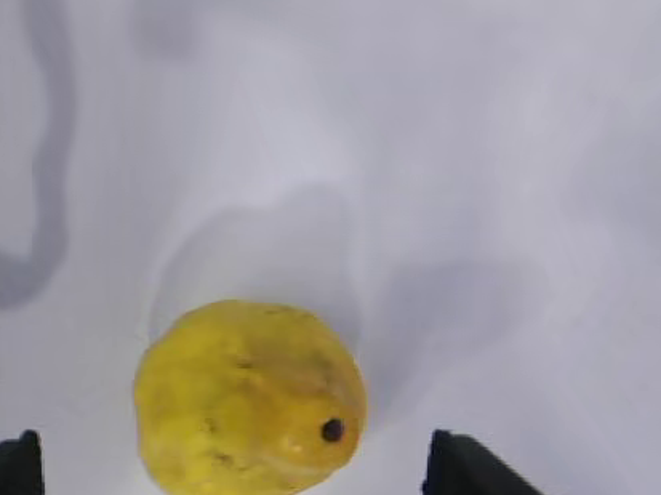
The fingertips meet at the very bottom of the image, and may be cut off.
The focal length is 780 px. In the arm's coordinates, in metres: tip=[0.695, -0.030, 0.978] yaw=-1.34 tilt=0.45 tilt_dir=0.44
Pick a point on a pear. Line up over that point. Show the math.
Pear: pixel (252, 407)
Going straight down, the gripper lands at: (262, 416)
Gap right in the picture ~ -0.004 m
Gap up in the picture ~ 0.002 m
Picture right, in the arm's axes = (cos(yaw), sin(yaw)) = (cos(-1.34), sin(-1.34)) = (0.229, -0.973)
Picture up, in the arm's axes = (-sin(yaw), cos(yaw)) = (0.973, 0.229)
Move = gap right * picture right + gap up * picture up = -0.004 * (0.229, -0.973) + 0.002 * (0.973, 0.229) = (0.001, 0.004) m
Target = tip + move = (0.695, -0.030) + (0.001, 0.004) = (0.696, -0.026) m
Length of the move = sqrt(0.001**2 + 0.004**2) = 0.004 m
Lined up before the move (within 0.02 m)? 0.004 < 0.02, so yes
